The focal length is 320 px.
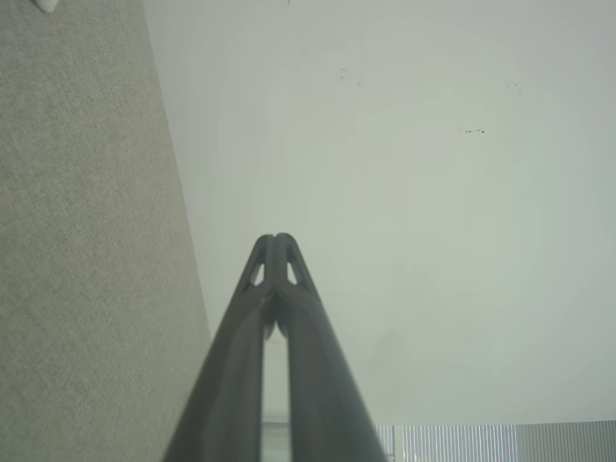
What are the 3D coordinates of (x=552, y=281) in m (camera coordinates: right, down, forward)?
(0.624, 0.129, 0.830)

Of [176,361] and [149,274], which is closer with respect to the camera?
[149,274]

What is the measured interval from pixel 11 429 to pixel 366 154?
585mm

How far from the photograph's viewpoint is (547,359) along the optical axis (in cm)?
91.0

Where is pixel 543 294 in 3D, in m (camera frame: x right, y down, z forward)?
(0.608, 0.165, 0.838)

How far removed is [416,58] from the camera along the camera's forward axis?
1.689 feet

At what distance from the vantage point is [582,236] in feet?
2.481

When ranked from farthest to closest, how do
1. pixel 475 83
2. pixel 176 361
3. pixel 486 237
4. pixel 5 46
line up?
pixel 486 237
pixel 475 83
pixel 176 361
pixel 5 46

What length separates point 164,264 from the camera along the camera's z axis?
323mm

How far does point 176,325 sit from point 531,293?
2.913 feet

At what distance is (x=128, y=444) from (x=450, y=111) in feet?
2.137

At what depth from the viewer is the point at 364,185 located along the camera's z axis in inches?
25.28

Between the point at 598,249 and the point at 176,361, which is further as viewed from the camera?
the point at 598,249

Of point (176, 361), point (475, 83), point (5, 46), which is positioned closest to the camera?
point (5, 46)

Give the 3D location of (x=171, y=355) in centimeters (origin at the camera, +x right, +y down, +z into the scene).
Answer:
(-15.5, 14.1, 34.5)

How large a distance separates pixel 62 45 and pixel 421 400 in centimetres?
113.1

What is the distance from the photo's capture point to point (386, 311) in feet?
2.833

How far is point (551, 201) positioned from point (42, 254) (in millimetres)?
865

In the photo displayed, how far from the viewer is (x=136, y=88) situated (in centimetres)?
26.0

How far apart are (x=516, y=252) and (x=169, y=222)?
0.787 metres

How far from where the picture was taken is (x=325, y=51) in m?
0.496

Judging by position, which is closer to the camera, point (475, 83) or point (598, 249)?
point (475, 83)

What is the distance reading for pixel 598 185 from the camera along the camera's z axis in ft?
2.232
